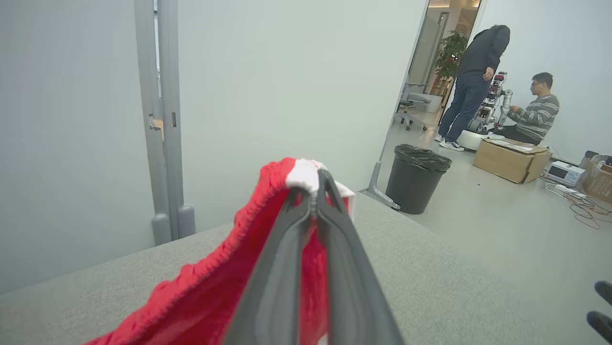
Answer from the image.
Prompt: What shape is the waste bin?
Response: It is round and tapers slightly toward the bottom.

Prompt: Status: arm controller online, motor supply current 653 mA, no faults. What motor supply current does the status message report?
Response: 653 mA

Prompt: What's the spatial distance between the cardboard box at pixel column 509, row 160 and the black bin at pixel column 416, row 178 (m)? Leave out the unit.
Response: 1.90

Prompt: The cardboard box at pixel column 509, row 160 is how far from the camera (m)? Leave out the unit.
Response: 2.33

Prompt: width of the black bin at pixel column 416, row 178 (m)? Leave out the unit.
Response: 0.24

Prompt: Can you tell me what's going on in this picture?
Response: A gripper holds a piece of red fabric with a white part over a grey surface, while two people are near some equipment and boxes in the background.

